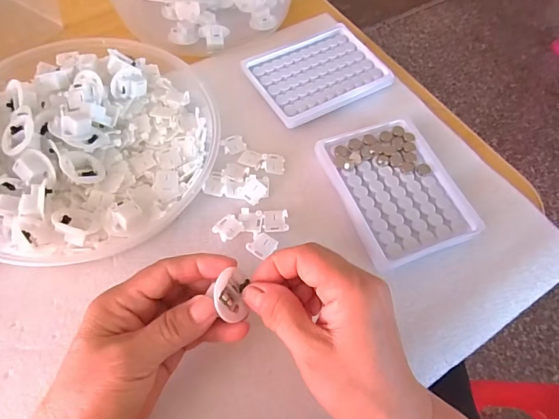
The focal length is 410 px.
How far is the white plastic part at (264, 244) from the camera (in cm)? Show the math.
Endpoints: (254, 234), (274, 251)
Actual size ≈ 2.1 cm
Size in pixels = √((274 − 254)² + (251 − 234)²) = 26 px
Distance = focal length × actual size ÷ size in pixels = 410 × 2.1 ÷ 26 = 33.1 cm
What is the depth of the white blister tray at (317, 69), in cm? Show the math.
Endpoints: (263, 97), (370, 51)
Actual size ≈ 12.1 cm
Size in pixels = √((370 − 263)² + (97 − 51)²) = 116 px
Distance = focal length × actual size ÷ size in pixels = 410 × 12.1 ÷ 116 = 42.8 cm
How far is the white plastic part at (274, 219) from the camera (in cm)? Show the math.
Endpoints: (262, 226), (289, 226)
Actual size ≈ 2.3 cm
Size in pixels = 289 − 262 = 27 px
Distance = focal length × actual size ÷ size in pixels = 410 × 2.3 ÷ 27 = 34.9 cm
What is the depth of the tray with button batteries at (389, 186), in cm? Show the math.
Endpoints: (367, 127), (433, 252)
Actual size ≈ 12.3 cm
Size in pixels = √((433 − 367)² + (252 − 127)²) = 141 px
Distance = focal length × actual size ÷ size in pixels = 410 × 12.3 ÷ 141 = 35.8 cm
